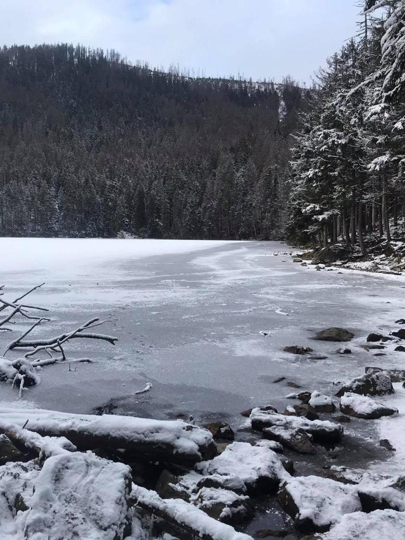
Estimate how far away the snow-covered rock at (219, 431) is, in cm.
492.2
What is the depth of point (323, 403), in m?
5.496
